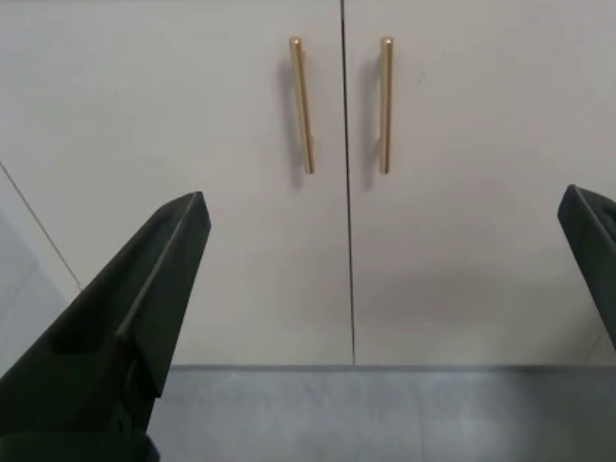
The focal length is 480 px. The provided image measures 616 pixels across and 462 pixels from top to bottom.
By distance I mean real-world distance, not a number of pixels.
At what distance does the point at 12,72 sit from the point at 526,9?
0.46 metres

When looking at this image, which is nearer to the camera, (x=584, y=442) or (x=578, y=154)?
(x=578, y=154)

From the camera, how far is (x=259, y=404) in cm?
85.6

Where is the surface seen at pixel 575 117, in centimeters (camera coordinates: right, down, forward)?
(26.2, -11.1, 43.8)

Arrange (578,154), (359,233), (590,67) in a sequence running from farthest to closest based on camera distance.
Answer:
(359,233), (578,154), (590,67)

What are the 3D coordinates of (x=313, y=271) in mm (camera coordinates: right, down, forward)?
(9, 52, 617)

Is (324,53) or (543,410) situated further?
(543,410)

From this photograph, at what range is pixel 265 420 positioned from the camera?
0.84 metres

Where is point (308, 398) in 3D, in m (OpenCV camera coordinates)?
(0.002, 0.299, 0.852)

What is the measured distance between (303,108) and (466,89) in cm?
15.1

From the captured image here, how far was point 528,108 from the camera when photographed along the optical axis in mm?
435

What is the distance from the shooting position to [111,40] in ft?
1.38

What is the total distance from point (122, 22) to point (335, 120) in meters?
0.20

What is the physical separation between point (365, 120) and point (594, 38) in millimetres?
213

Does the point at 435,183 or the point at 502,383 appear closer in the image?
the point at 435,183

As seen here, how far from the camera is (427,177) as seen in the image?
0.50 meters

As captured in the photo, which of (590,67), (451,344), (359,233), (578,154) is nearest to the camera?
(590,67)

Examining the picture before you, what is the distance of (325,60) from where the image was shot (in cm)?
41.6

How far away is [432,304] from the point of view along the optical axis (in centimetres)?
65.7

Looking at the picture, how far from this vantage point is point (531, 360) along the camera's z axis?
753 millimetres

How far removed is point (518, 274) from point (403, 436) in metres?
0.37

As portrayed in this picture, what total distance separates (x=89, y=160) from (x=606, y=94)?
1.701 ft

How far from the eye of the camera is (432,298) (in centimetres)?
64.7
